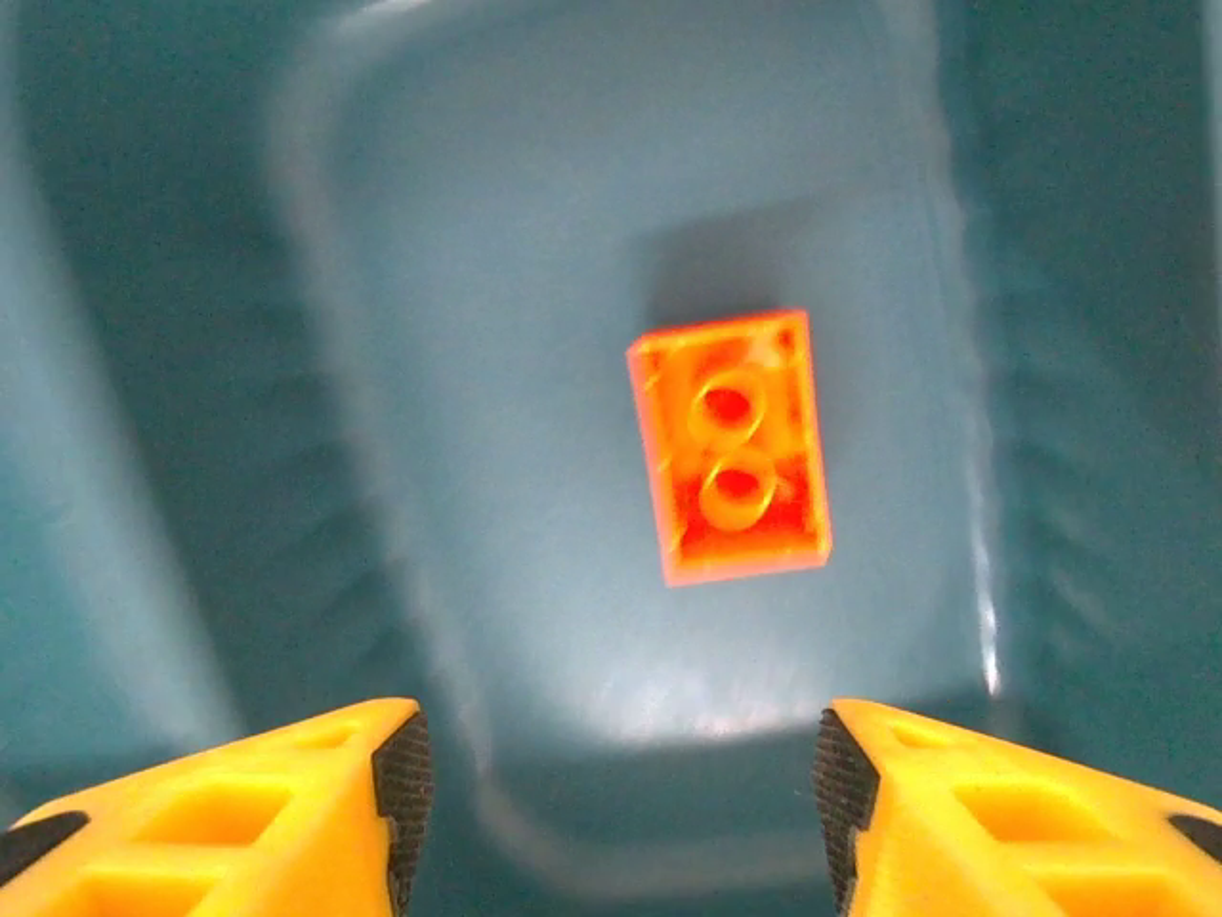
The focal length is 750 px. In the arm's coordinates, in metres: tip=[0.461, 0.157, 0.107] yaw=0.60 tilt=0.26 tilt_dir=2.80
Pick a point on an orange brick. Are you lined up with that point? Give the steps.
Orange brick: at (722, 390)
Where the gripper would land: (667, 548)
Offset right in the picture ≈ 0.010 m
Offset up in the picture ≈ 0.033 m
Picture right, in the arm's axes = (cos(yaw), sin(yaw)) = (cos(0.60), sin(0.60)) = (0.825, 0.565)
Picture up, in the arm's axes = (-sin(yaw), cos(yaw)) = (-0.565, 0.825)
Move = offset right × picture right + offset up × picture up = 0.010 × (0.825, 0.565) + 0.033 × (-0.565, 0.825) = (-0.010, 0.033) m
Target = tip + move = (0.461, 0.157) + (-0.010, 0.033) = (0.451, 0.190) m
Length of the move = √((-0.010)² + 0.033²) = 0.034 m
Lined up (within 0.02 m)? 0.034 ≥ 0.02, so no
